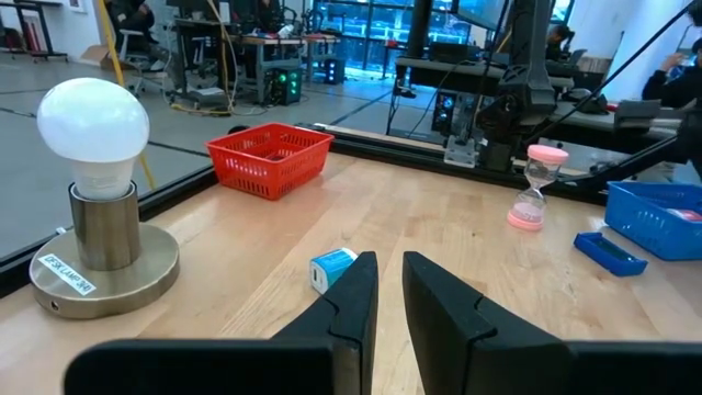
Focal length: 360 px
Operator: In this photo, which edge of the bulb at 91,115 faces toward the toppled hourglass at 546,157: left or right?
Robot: right
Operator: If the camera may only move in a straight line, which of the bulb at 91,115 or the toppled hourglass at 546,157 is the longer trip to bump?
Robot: the toppled hourglass
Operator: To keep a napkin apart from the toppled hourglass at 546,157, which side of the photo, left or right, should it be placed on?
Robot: left
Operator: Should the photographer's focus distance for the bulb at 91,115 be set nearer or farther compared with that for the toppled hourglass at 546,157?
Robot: nearer
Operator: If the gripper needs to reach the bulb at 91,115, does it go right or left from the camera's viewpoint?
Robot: left
